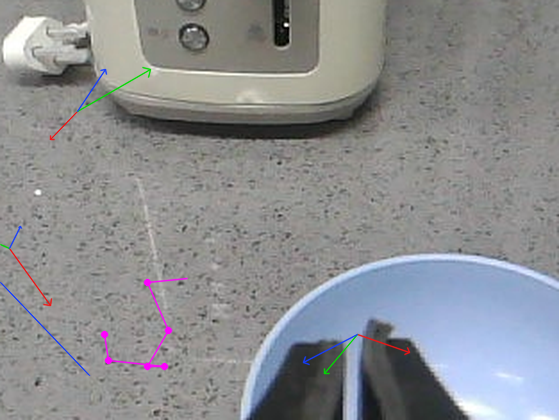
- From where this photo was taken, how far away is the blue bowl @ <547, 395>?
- ~30.7 cm
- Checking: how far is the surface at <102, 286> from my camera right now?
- ~38.1 cm
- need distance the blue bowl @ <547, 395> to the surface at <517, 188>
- ~14.0 cm
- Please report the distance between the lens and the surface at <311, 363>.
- ~10.6 cm
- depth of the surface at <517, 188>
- ~42.2 cm
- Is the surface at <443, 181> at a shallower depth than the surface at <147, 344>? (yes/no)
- No
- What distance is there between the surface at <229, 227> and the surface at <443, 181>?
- ~10.9 cm
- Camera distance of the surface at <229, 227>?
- ~40.6 cm
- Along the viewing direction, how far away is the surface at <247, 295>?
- ~37.4 cm
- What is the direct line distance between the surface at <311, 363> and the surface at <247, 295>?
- ~26.9 cm
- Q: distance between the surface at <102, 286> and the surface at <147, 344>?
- ~3.9 cm
